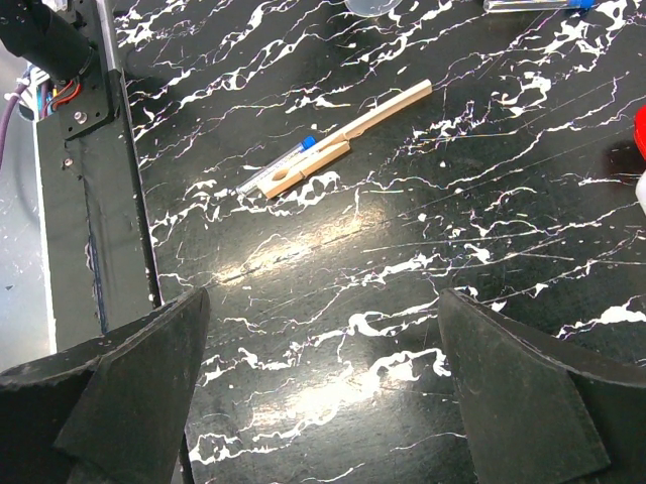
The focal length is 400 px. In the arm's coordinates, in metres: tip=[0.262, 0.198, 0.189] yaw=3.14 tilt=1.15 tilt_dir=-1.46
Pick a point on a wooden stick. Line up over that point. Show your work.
Wooden stick: at (335, 145)
Spot straight below the gripper: (383, 325)
Gap right in the image ≈ -0.032 m
Gap up in the image ≈ 0.156 m
Image right, in the arm's axes = (cos(yaw), sin(yaw)) = (cos(3.14), sin(3.14)) = (-1.000, 0.002)
Image up, in the arm's axes = (-sin(yaw), cos(yaw)) = (-0.002, -1.000)
Move = gap right × image right + gap up × image up = -0.032 × (-1.000, 0.002) + 0.156 × (-0.002, -1.000) = (0.032, -0.156) m
New position = tip + move = (0.262, 0.198) + (0.032, -0.156) = (0.294, 0.042) m
Distance to move = √(0.032² + (-0.156)²) = 0.159 m
Lined up before the move (within 0.02 m)? 0.159 ≥ 0.02, so no
